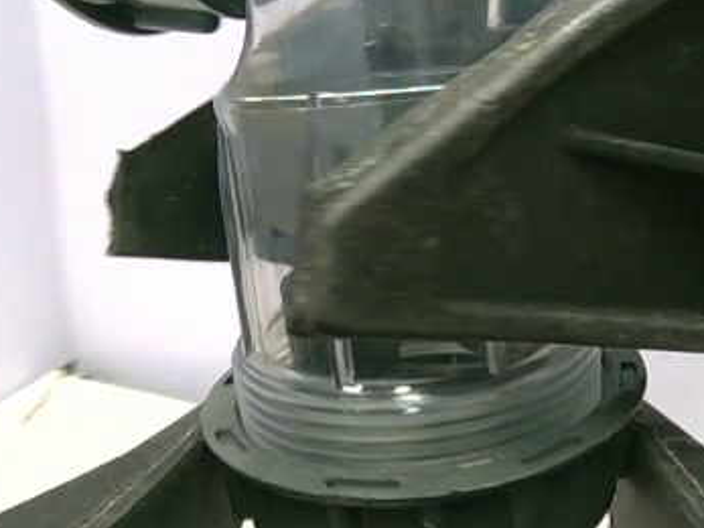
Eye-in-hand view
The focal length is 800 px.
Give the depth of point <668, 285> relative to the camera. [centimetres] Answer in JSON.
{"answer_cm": 9.7}
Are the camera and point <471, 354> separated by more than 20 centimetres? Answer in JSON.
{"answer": false}
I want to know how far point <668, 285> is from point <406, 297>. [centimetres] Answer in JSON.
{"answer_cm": 3.9}
